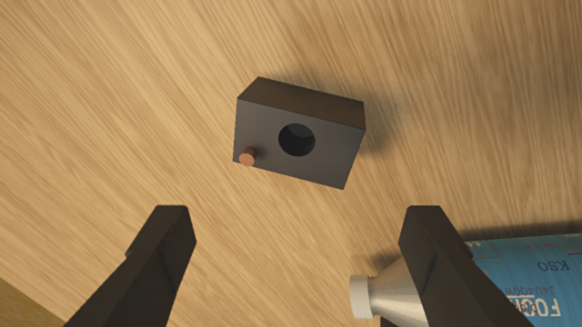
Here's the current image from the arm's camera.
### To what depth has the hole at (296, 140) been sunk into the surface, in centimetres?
2.3

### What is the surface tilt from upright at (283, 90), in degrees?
0

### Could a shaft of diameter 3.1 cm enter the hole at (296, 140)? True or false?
False.

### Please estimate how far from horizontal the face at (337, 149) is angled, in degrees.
0

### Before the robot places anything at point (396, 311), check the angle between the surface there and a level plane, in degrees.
40

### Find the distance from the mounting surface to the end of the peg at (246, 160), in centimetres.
0.8

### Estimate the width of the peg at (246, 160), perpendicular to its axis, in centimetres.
0.8

